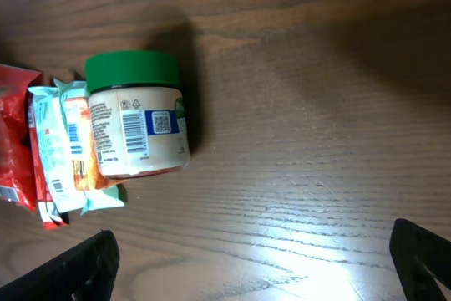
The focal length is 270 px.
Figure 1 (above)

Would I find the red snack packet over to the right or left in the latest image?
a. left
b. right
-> a. left
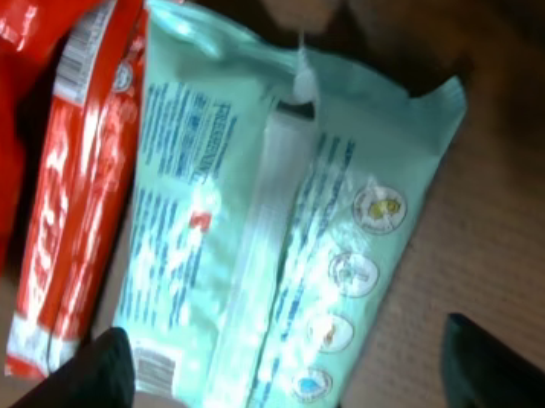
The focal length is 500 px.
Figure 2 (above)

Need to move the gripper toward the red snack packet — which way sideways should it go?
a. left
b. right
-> a. left
